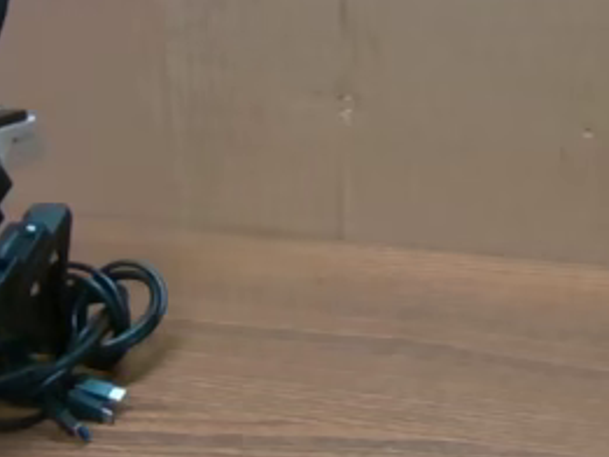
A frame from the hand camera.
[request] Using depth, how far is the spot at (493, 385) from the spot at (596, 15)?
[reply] ~28.6 cm
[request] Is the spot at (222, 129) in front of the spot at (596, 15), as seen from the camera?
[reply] No
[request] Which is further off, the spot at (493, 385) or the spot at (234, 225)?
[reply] The spot at (234, 225)
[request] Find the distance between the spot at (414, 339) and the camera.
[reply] ~49.7 cm
